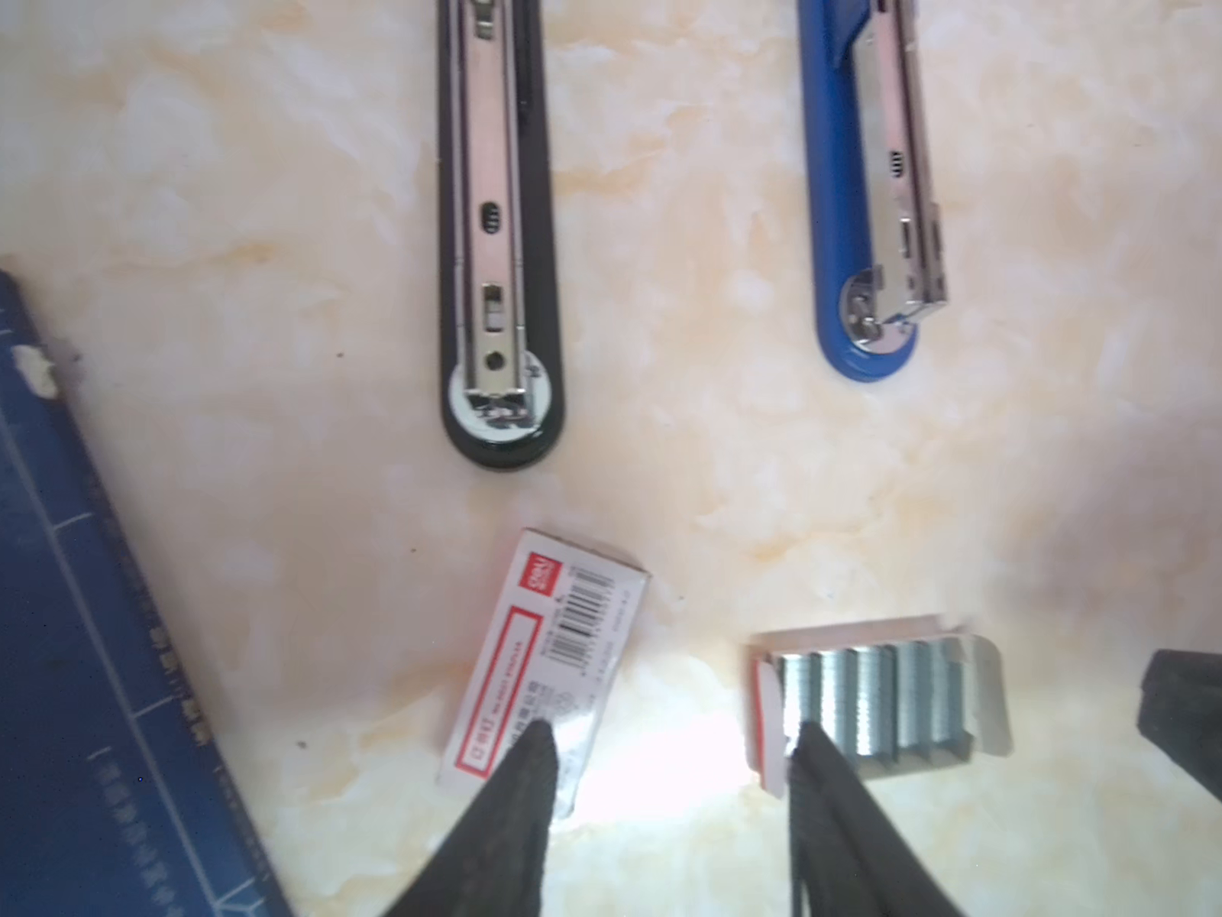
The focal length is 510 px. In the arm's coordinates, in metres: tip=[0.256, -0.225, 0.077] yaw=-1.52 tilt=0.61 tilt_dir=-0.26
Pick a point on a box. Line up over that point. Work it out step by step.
Box: pixel (569, 600)
Where the gripper would land: (624, 664)
Gap right in the image ≈ -0.016 m
Gap up in the image ≈ 0.018 m
Image right, in the arm's axes = (cos(yaw), sin(yaw)) = (cos(-1.52), sin(-1.52)) = (0.051, -0.999)
Image up, in the arm's axes = (-sin(yaw), cos(yaw)) = (0.999, 0.051)
Move = gap right * image right + gap up * image up = -0.016 * (0.051, -0.999) + 0.018 * (0.999, 0.051) = (0.017, 0.017) m
Target = tip + move = (0.256, -0.225) + (0.017, 0.017) = (0.273, -0.208) m
Length of the move = sqrt(0.017^2 + 0.017^2) = 0.024 m
Lined up already (within 0.02 m)? 0.024 >= 0.02, so no
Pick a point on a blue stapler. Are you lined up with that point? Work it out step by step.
Blue stapler: pixel (874, 215)
Where the gripper would land: (624, 664)
Gap right in the image ≈ 0.082 m
Gap up in the image ≈ 0.134 m
Image right, in the arm's axes = (cos(yaw), sin(yaw)) = (cos(-1.52), sin(-1.52)) = (0.051, -0.999)
Image up, in the arm's axes = (-sin(yaw), cos(yaw)) = (0.999, 0.051)
Move = gap right * image right + gap up * image up = 0.082 * (0.051, -0.999) + 0.134 * (0.999, 0.051) = (0.138, -0.075) m
Target = tip + move = (0.256, -0.225) + (0.138, -0.075) = (0.394, -0.300) m
Length of the move = sqrt(0.138^2 + (-0.075)^2) = 0.157 m
Lined up (within 0.02 m)? 0.157 >= 0.02, so no
